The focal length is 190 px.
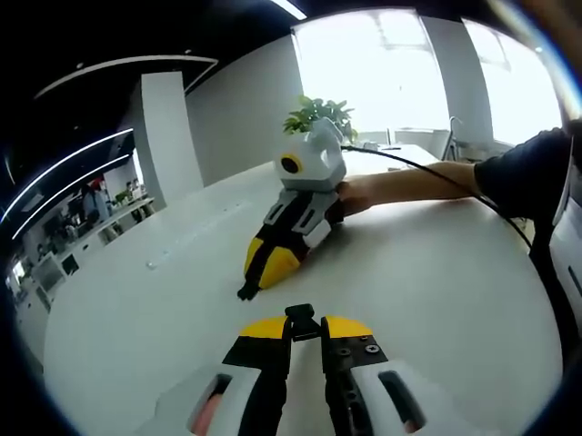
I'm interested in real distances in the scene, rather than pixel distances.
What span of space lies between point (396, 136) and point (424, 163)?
59.35 inches

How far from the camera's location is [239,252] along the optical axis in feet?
0.884

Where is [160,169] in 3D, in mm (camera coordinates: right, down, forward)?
(-1812, -778, 1956)

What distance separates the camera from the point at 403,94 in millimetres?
1559

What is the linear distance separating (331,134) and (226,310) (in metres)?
0.205

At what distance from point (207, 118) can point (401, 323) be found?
11.986 feet

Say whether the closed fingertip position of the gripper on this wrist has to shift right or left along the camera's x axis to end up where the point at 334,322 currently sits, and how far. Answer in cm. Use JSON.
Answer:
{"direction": "right", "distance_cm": 2.2}

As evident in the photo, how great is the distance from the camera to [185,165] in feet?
7.603

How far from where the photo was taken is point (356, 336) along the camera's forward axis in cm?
8.0

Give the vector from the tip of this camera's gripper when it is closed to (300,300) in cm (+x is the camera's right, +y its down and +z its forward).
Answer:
(0.4, 1.6, 4.7)

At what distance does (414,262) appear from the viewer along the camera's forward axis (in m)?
0.183

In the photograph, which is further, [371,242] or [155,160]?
[155,160]

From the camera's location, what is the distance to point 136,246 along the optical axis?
370 mm

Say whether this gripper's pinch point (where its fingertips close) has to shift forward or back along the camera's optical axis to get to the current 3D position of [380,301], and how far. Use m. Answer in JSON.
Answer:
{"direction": "forward", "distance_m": 0.027}

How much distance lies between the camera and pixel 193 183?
2485mm

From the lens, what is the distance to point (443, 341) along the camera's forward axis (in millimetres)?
96

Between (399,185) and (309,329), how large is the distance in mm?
241

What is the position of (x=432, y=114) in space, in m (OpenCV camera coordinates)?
(1.516, -1.298, 1.511)

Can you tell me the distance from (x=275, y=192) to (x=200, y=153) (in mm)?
3376

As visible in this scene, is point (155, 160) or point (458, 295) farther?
point (155, 160)

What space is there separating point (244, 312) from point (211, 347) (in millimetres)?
49

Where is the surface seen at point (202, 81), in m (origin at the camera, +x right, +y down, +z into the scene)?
(-1.736, -2.648, 2.364)

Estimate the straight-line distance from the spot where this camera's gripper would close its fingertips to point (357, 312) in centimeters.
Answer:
6.0

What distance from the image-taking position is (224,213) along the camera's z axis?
44.3 cm

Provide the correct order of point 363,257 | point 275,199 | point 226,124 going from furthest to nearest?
point 226,124 → point 275,199 → point 363,257

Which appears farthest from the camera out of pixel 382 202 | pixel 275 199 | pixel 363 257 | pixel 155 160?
pixel 155 160
